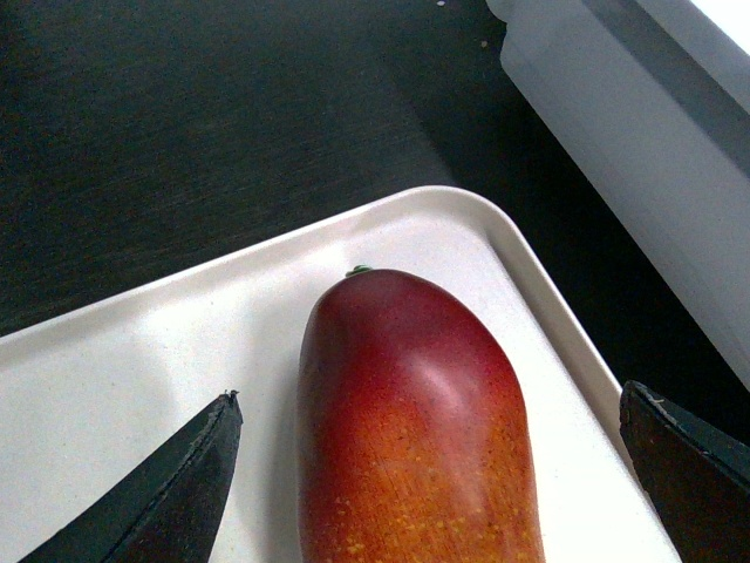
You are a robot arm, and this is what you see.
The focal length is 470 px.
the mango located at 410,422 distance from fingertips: 9 millimeters
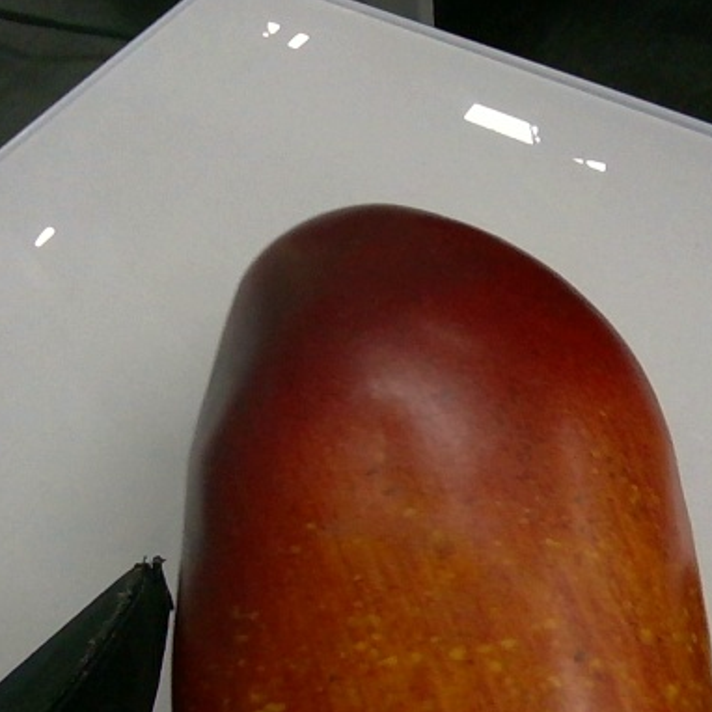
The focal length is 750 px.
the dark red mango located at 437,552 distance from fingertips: 34 millimeters
